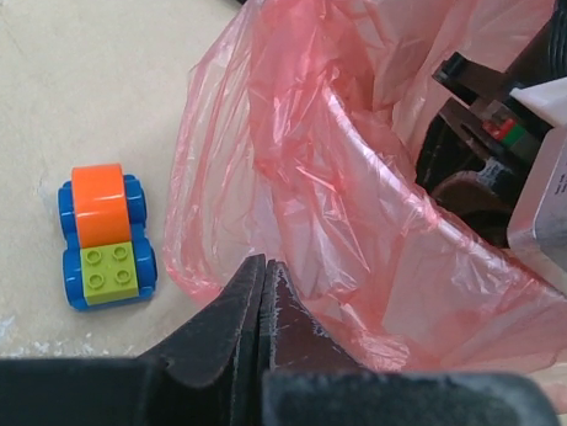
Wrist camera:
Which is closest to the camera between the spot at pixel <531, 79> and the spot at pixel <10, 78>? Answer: In this photo, of the spot at pixel <531, 79> and the spot at pixel <10, 78>, the one closer to the camera is the spot at pixel <531, 79>.
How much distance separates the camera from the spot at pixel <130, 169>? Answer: Seen from the camera, the spot at pixel <130, 169> lies at a depth of 38.2 centimetres.
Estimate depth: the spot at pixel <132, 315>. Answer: From where the picture was taken, the spot at pixel <132, 315> is about 33.2 centimetres away.
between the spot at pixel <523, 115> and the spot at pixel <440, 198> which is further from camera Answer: Comparing how far the spot at pixel <523, 115> and the spot at pixel <440, 198> are from the camera, the farther is the spot at pixel <440, 198>.
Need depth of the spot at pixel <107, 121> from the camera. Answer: In this image, the depth of the spot at pixel <107, 121> is roughly 39.8 centimetres.
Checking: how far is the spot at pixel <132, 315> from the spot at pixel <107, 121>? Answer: The distance of the spot at pixel <132, 315> from the spot at pixel <107, 121> is about 16.7 centimetres.
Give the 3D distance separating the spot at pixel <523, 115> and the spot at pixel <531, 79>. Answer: Measured in 3D, the distance from the spot at pixel <523, 115> to the spot at pixel <531, 79> is 2.7 centimetres.
